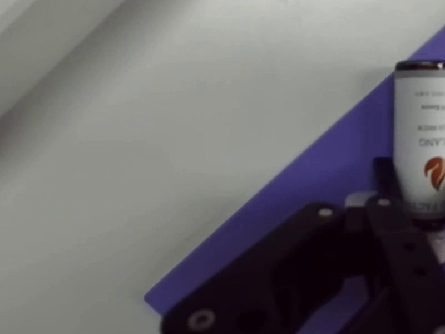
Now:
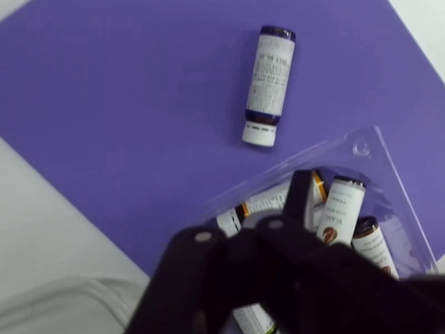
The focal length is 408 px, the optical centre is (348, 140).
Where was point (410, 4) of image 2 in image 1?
out of view
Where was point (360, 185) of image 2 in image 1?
out of view
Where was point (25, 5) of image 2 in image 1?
[250, 199]
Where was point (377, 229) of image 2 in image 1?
out of view
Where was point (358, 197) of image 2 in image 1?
out of view
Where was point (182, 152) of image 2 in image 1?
out of view
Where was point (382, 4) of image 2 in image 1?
out of view
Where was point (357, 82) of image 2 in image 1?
out of view
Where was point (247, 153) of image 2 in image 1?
out of view
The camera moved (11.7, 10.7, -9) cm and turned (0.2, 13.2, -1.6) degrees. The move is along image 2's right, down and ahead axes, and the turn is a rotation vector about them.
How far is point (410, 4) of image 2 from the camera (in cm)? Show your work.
Same point in image 1: out of view, so can't triangulate
Depth by eye ≈ 31.2 cm
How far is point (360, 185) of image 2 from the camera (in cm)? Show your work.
Same point in image 1: out of view, so can't triangulate
Depth by eye ≈ 28.7 cm
